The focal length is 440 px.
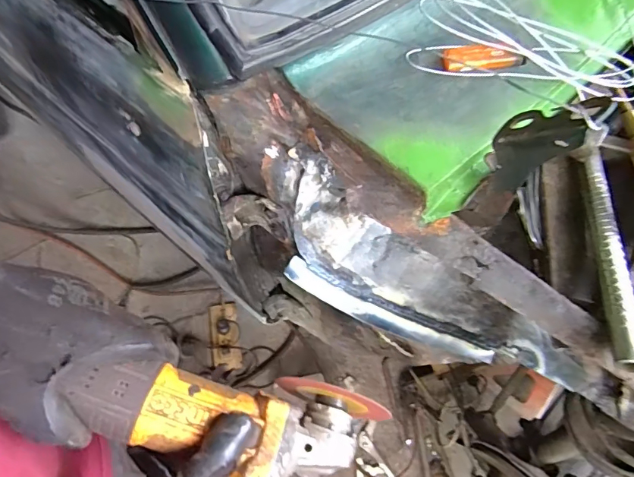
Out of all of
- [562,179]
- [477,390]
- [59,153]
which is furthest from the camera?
[59,153]

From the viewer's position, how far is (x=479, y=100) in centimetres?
39.0

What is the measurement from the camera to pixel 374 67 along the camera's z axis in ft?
1.315

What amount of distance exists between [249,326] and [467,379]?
0.648 meters

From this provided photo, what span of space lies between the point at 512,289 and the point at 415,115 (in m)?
0.169

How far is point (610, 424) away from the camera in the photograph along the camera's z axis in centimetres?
60.3

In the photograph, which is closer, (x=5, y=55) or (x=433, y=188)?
(x=433, y=188)

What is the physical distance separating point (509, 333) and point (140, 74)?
0.431 meters

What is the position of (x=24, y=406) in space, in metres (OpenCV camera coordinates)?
(-0.186, 0.107, 0.280)

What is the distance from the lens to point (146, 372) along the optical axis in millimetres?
328

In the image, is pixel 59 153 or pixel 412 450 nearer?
pixel 412 450

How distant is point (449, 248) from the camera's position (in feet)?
1.233

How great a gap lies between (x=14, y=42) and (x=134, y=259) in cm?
98.7

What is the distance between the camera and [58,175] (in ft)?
5.164

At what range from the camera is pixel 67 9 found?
0.465m

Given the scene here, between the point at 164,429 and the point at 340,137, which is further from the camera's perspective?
the point at 340,137

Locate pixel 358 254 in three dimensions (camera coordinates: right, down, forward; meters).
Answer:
(0.047, 0.018, 0.499)

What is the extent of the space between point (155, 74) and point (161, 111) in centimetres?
3.6

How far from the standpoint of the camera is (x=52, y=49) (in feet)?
1.574

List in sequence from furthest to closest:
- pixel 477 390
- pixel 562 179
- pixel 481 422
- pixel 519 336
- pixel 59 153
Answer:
1. pixel 59 153
2. pixel 477 390
3. pixel 481 422
4. pixel 562 179
5. pixel 519 336

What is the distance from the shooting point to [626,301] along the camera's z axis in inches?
13.52

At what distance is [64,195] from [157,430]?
146.3cm

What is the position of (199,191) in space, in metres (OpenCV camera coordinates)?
(-0.117, -0.046, 0.437)
